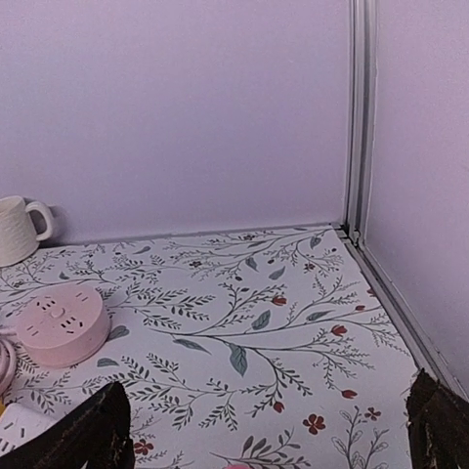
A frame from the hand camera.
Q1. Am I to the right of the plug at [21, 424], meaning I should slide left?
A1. Yep.

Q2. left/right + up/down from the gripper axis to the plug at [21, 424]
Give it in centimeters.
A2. Go 15.4 cm left and 8.3 cm down.

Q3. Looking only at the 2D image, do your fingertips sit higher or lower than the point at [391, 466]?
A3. The fingertips are higher in the 2D image.

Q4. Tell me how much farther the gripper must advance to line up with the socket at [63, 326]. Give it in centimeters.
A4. 14.3 cm along the approach axis.

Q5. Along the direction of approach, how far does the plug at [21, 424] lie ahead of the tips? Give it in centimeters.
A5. 1.9 cm in the pointing direction.

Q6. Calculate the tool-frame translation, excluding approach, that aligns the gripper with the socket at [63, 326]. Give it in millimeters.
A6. Shift 192 mm left and 107 mm down.

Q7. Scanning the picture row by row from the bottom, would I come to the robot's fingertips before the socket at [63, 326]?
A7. Yep.

